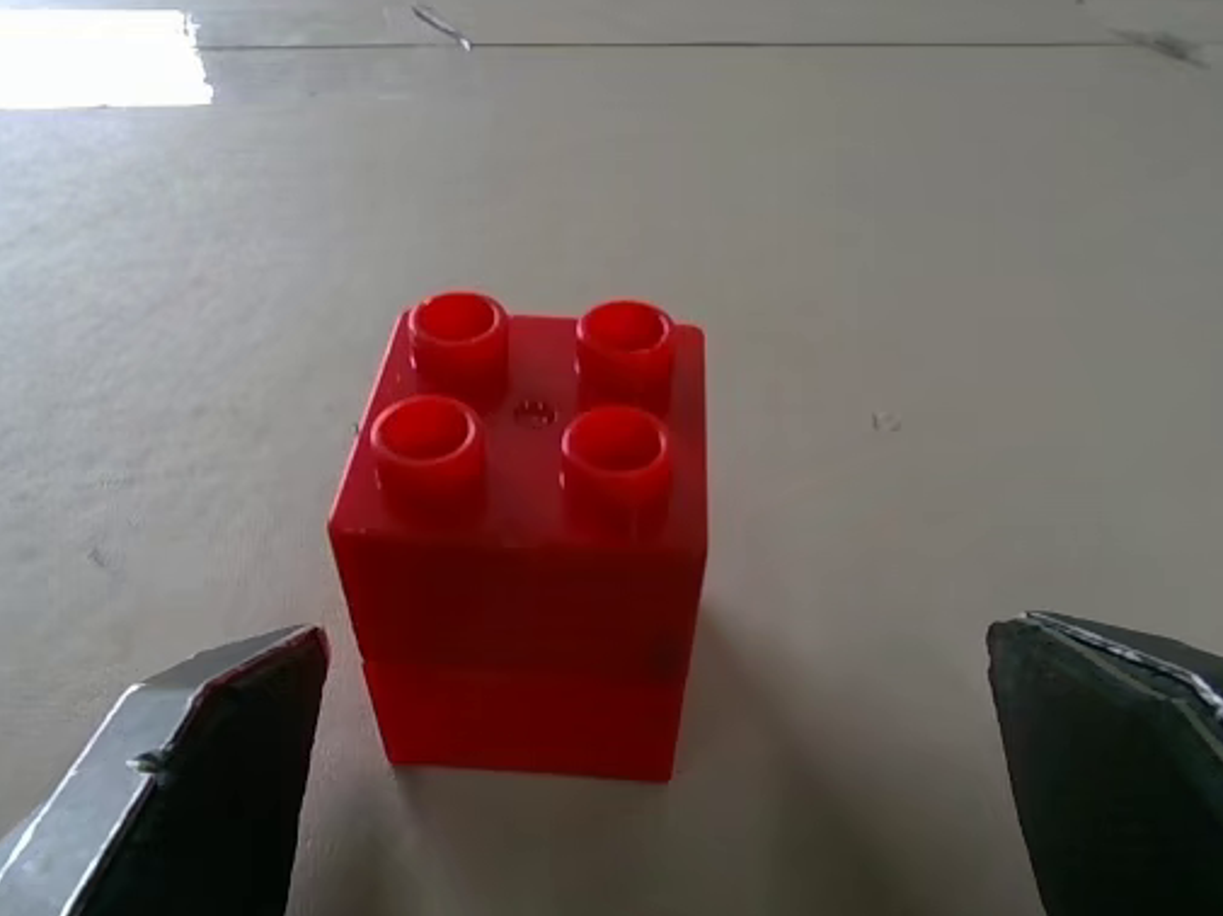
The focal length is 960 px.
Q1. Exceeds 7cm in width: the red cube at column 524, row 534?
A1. Nope

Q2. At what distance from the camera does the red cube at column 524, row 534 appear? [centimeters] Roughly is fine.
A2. 9

